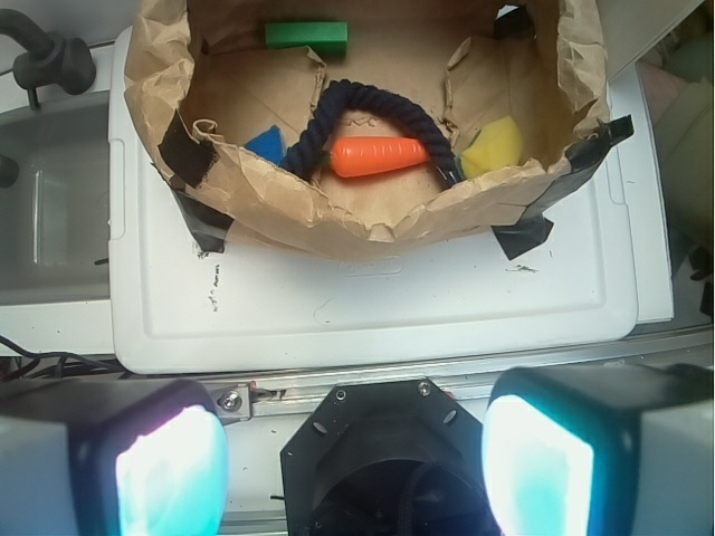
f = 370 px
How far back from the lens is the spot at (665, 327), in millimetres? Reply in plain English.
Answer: The camera is 278 millimetres from the spot at (665, 327).
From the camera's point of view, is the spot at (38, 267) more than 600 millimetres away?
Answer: no
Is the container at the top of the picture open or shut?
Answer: It is open, so you can see what's inside.
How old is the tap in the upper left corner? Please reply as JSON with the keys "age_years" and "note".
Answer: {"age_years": null, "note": "The photo doesn't show how old the tap is."}
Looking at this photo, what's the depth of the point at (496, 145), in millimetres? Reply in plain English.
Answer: 249 millimetres, roughly.
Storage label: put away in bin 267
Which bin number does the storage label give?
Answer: Bin 267
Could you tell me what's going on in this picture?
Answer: A robot's gripper is above a white surface where an open brown paper bag, stuck down with black tape, holds an orange toy carrot, a dark twisted rope, a green block and some blue and yellow items.
